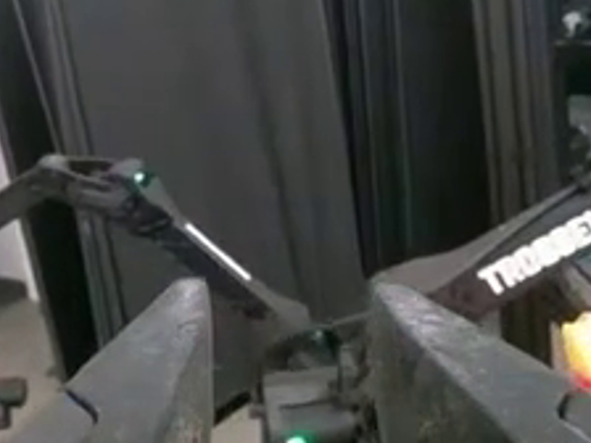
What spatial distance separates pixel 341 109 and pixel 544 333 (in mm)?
2384

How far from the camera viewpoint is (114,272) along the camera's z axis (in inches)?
105.97

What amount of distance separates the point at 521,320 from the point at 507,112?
196 mm

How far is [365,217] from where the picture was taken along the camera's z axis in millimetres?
3302

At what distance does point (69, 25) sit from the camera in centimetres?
252.4

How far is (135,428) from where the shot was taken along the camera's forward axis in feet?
0.22

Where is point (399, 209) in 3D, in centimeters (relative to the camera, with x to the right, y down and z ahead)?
(39.5, -5.0, 335.8)

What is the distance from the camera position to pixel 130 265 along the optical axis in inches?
106.98

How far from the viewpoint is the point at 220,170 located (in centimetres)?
285.4

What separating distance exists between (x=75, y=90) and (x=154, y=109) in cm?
27.0

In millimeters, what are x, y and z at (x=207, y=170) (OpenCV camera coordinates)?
(-298, -173, 2824)

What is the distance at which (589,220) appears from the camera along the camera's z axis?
1.938ft

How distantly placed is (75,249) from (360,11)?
4.459 feet

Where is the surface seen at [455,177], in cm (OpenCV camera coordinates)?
(62.7, -17.8, 346.5)

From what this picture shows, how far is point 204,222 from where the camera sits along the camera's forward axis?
9.311 ft

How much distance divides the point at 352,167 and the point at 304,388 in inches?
103.85

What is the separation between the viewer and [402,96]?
329.8 cm
